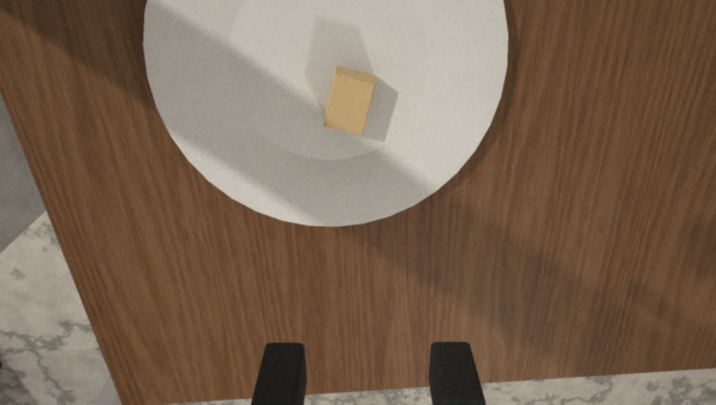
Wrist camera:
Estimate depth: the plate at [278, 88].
324 mm
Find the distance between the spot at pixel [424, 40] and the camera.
314 mm
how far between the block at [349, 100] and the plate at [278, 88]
51 mm
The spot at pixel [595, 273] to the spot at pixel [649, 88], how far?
156 mm
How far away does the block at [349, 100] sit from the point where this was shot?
308 mm
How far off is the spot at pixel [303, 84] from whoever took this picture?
323 mm
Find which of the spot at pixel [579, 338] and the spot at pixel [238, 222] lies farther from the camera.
the spot at pixel [579, 338]
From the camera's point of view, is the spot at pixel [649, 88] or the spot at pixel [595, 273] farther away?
the spot at pixel [595, 273]
